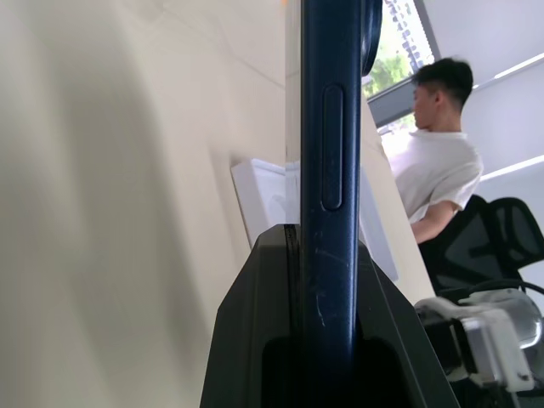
Q: Tell me how far into the scene the seated person at [439, 171] sits, measured from the camera. (Unit: mm) Digits only.
A: 1103
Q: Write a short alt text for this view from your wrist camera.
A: A dark blue phone-like object seen edge-on at a black gripper, with a pale surface below and a person in a white shirt in the background.
Q: I'm trying to tell which is farther from the camera, the spot at pixel [257, 62] or the spot at pixel [181, 257].
A: spot at pixel [257, 62]
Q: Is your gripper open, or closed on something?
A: Closed on a slim dark blue object
Q: Please report the distance between the lens and the phone at [331, 127]. (Unit: mm) Digits only.
A: 59
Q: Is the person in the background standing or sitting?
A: Sitting
